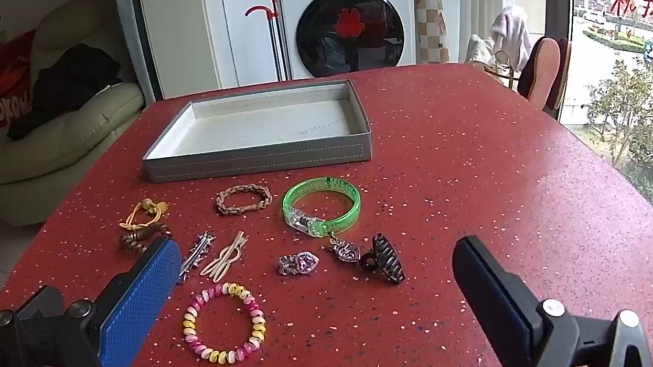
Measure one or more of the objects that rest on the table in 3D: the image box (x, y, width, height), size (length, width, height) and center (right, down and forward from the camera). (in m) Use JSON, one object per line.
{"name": "black hair claw clip", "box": [360, 233, 45, 51], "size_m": [0.035, 0.014, 0.034], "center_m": [0.043, 0.057, 0.236]}
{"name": "green bracelet", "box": [282, 178, 78, 60], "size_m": [0.074, 0.071, 0.015], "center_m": [-0.005, 0.022, 0.310]}

